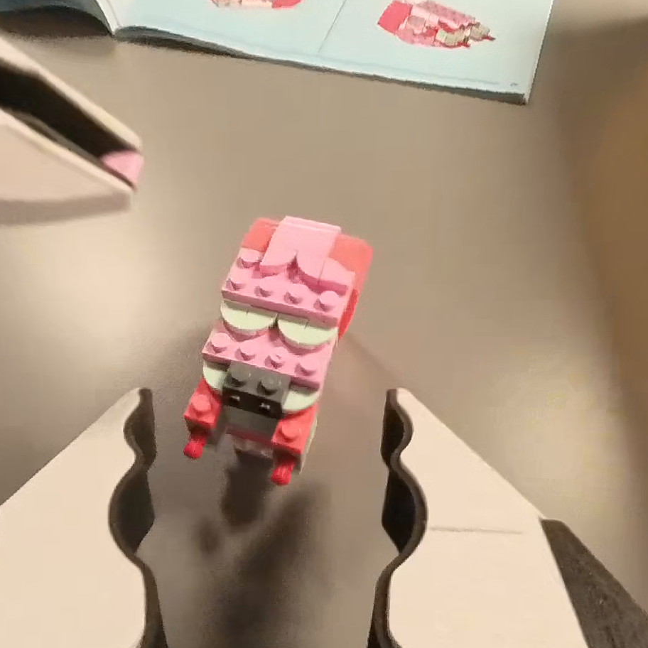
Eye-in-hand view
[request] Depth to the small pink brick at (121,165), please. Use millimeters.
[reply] 128 mm.
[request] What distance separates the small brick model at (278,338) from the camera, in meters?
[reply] 0.152 m.
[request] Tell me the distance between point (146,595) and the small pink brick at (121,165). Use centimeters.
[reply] 9.2 cm.
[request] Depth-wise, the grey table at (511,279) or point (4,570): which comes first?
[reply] Point (4,570).
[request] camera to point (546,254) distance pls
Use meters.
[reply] 0.226 m.
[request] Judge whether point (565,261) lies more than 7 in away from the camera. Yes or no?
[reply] Yes.
